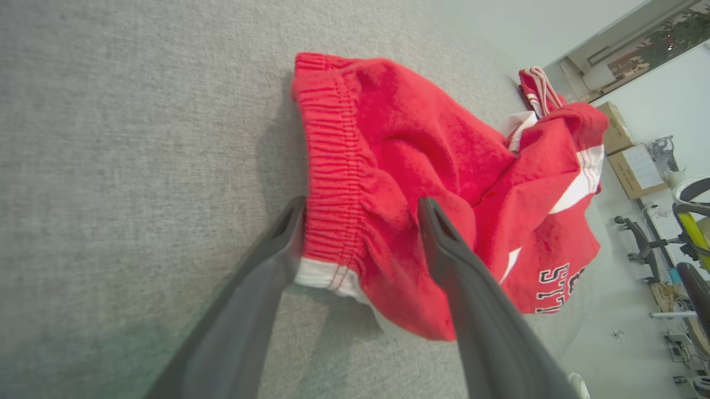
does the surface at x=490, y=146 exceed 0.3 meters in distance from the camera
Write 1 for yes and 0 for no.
0
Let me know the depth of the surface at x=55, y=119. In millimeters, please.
78 millimeters, roughly.
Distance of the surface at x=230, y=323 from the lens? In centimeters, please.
6.1 centimeters or so.
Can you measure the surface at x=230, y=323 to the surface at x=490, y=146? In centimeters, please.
Roughly 15.0 centimeters in a straight line.
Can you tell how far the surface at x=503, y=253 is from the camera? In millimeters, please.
135 millimeters from the camera.
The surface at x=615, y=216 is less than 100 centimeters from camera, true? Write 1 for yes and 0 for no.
0
